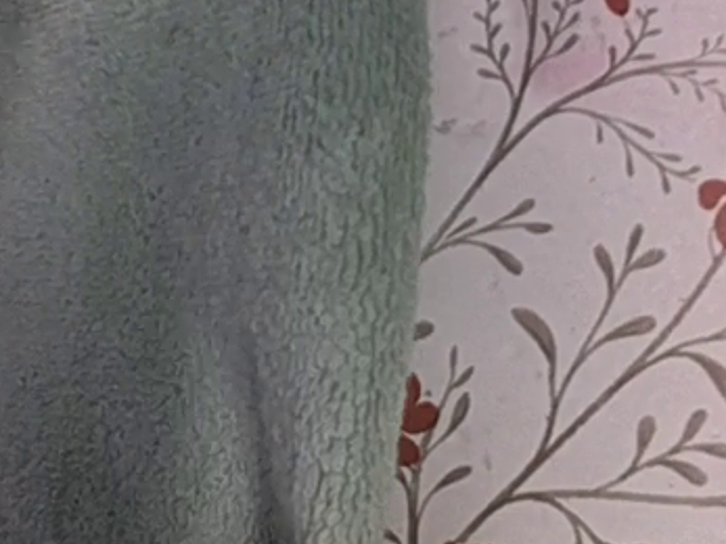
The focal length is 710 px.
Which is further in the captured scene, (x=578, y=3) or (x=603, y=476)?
(x=578, y=3)

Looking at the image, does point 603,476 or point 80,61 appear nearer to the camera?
point 603,476

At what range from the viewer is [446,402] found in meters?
0.115

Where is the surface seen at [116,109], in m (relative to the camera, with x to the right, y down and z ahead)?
(-0.048, -0.031, 0.130)

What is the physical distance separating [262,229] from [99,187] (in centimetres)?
3.5

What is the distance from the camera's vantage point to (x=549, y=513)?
10.9cm

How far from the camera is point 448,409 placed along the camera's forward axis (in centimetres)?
11.5

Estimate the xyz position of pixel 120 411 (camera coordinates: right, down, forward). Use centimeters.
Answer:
(-4.2, 2.5, 11.8)

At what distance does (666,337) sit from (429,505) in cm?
4.8

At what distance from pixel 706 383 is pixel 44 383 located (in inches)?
4.55

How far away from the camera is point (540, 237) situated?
12.1 centimetres

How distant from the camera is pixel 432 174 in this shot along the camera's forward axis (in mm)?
126

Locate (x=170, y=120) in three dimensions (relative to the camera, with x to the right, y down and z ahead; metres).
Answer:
(-0.036, -0.028, 0.128)

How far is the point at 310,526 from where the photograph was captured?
0.343ft

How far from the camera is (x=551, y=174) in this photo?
0.405 feet

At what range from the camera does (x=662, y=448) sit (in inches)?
4.29

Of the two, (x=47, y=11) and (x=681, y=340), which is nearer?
(x=681, y=340)

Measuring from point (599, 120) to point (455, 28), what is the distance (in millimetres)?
33

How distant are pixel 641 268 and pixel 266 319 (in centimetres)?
6.4

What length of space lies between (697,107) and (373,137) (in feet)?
0.205

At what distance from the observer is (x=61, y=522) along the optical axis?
0.373 feet
